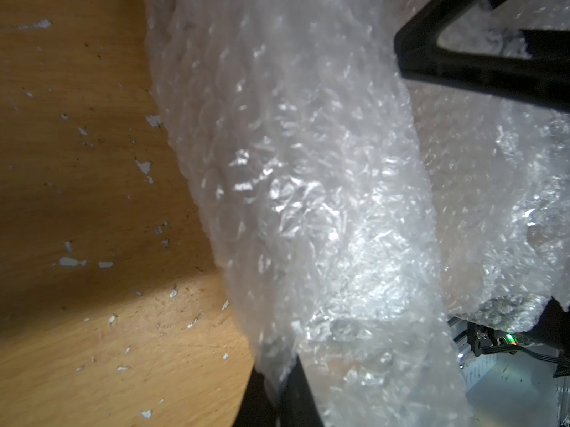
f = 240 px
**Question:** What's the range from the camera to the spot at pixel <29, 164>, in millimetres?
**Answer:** I'd estimate 105 millimetres.

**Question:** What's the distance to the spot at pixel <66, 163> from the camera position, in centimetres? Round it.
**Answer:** 11 centimetres or so.

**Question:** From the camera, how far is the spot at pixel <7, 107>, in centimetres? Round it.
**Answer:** I'd say 10 centimetres.

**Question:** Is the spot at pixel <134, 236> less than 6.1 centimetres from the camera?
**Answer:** No

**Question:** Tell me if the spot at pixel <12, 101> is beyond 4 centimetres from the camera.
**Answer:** Yes

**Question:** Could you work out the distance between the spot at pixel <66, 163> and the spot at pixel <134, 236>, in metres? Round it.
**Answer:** Around 0.05 metres.

